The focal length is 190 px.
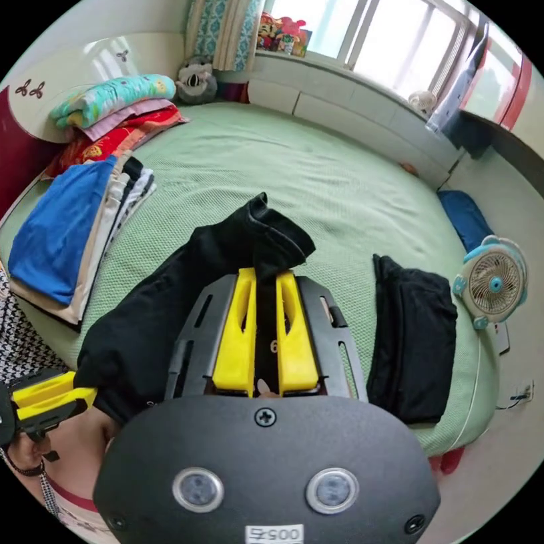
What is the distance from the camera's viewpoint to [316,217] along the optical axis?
466 mm

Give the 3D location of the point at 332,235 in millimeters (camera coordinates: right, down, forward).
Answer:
(153, -94, 455)

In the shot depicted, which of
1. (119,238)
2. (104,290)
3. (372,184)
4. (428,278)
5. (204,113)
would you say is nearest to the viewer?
(104,290)

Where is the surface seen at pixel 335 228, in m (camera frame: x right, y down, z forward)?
(0.167, -0.115, 0.467)

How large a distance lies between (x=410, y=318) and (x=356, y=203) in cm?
41.9

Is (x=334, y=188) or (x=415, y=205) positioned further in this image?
(x=415, y=205)

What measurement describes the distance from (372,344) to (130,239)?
0.55 metres

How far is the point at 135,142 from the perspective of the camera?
50.1cm

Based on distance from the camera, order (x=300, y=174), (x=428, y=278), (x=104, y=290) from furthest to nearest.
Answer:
(x=300, y=174), (x=428, y=278), (x=104, y=290)

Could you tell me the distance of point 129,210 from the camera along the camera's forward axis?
1.133 feet

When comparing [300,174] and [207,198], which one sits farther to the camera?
[300,174]

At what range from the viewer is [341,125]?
103.4 centimetres

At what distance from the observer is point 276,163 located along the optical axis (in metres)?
0.59

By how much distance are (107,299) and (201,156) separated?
52.3cm

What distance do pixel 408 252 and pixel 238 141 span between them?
754 mm

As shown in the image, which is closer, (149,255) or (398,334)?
(398,334)

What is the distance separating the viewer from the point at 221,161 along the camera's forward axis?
0.53 metres

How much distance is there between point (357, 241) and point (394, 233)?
19.1 centimetres

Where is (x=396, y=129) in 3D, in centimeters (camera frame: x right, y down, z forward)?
(89.1, -102.0, 92.4)

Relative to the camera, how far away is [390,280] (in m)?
0.35

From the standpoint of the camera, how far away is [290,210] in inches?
18.23

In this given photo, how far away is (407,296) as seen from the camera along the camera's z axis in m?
0.32
